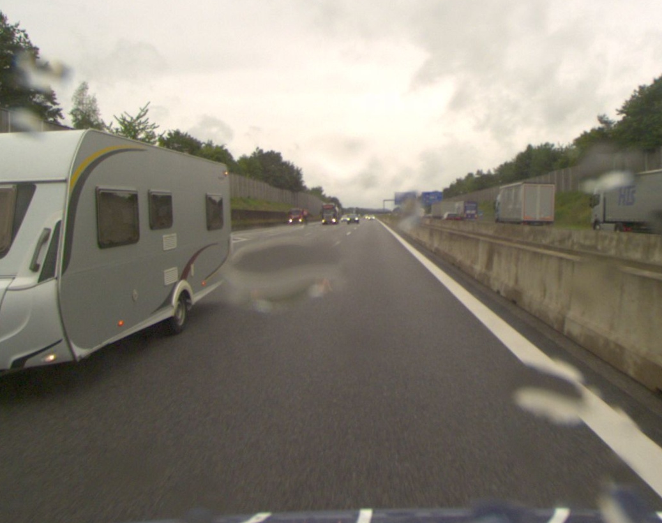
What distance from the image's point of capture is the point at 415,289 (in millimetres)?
12362

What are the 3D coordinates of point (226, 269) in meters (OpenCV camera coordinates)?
(-1.82, 0.12, 10.35)

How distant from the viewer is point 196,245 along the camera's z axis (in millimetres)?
8812

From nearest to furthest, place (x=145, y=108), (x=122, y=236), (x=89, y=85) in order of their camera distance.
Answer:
(x=122, y=236) → (x=89, y=85) → (x=145, y=108)

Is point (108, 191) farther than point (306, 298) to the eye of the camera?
No

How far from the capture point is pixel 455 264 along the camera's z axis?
52.3 ft

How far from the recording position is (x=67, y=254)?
5103 mm

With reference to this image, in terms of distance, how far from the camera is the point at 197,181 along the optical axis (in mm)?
8705

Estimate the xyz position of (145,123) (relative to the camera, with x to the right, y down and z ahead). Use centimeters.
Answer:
(-2079, -1569, 6606)

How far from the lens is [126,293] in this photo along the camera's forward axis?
6.43 m

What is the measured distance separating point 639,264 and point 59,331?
12.8 metres

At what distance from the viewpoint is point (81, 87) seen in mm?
57012

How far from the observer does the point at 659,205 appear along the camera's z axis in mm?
30649

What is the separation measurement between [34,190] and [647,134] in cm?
7633

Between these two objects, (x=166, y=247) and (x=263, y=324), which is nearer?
(x=166, y=247)

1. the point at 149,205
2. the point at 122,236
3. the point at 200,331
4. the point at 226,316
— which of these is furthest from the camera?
the point at 226,316

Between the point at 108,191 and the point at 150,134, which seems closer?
the point at 108,191

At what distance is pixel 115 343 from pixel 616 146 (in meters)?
82.5

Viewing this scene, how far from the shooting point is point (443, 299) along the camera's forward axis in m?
10.8

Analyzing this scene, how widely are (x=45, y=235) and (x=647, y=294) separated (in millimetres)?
9947

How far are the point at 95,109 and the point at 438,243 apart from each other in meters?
47.2

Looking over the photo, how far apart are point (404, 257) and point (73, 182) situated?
51.8 ft

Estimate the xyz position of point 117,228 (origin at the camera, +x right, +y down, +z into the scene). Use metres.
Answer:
(-2.20, -0.36, 6.18)
